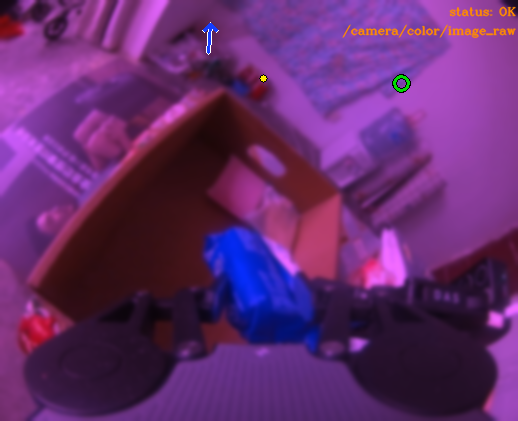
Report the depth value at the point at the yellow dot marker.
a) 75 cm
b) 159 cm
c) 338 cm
b
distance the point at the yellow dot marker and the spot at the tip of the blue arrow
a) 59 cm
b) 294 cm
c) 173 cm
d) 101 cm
a
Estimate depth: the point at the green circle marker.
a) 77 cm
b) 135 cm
b
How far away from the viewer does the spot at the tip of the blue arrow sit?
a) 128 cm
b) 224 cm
a
